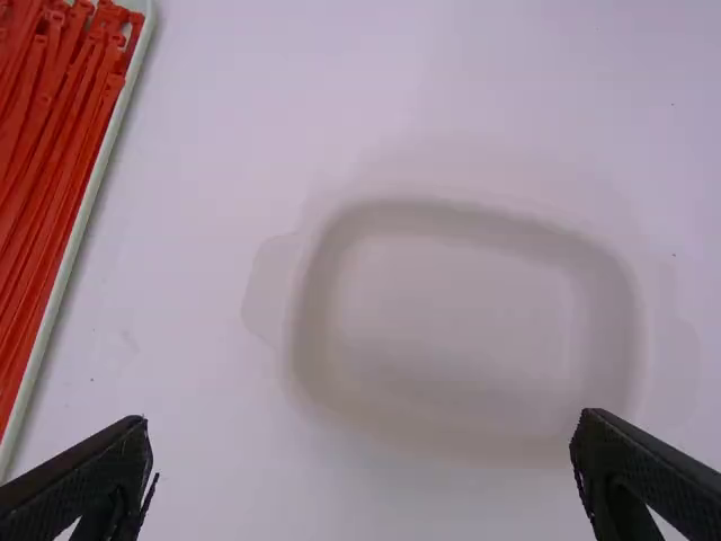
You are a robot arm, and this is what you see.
[request] To get my fingers lined up with the container at (462, 317), which way and how far do I move sideways? A rough figure will do.
[reply] 6 centimeters to the right.
[request] how much further forward from the fingertips to the container at (462, 317)
A rough figure will do.
[reply] 16 centimeters.
